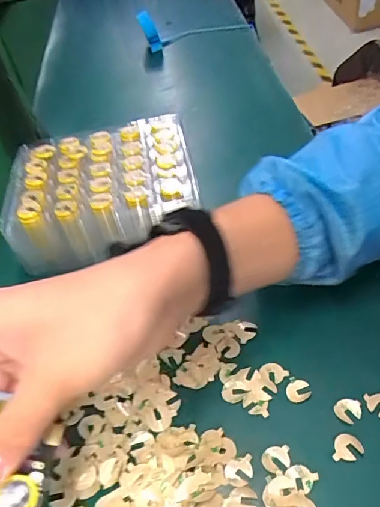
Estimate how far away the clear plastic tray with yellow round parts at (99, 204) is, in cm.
43.8
